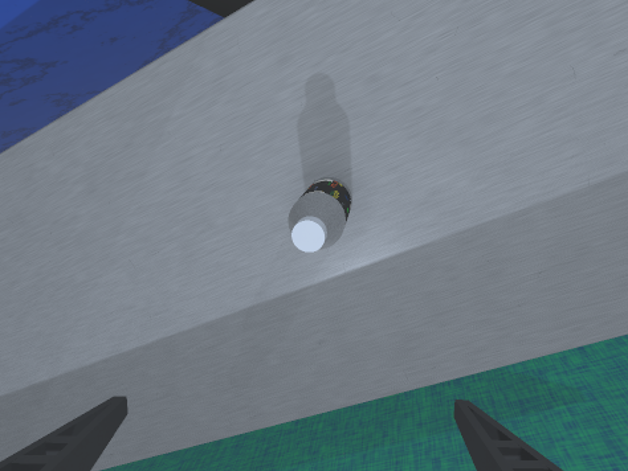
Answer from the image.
- Let me know the depth of the bottle near <319, 214>. Use cm.
- The estimated depth of the bottle near <319, 214> from the camera is 36.2cm.
- Tell me how far into the scene pixel <211, 39> sits, measured from the camera. Use cm.
- From the lens, pixel <211, 39> is about 43.6cm away.
- What is the depth value of pixel <12, 15> in cm?
- The z-distance from the camera to pixel <12, 15> is 75.4cm.
- How far does the camera sit from pixel <0, 172> in cm?
- The scene depth at pixel <0, 172> is 54.2cm.
- closer one? pixel <196, 469> / pixel <508, 97>
- Of the two, pixel <196, 469> and pixel <508, 97>, the one nearest the camera is pixel <508, 97>.
- From where the camera sits, does pixel <241, 449> lie nearer than pixel <404, 85>?
- Nope
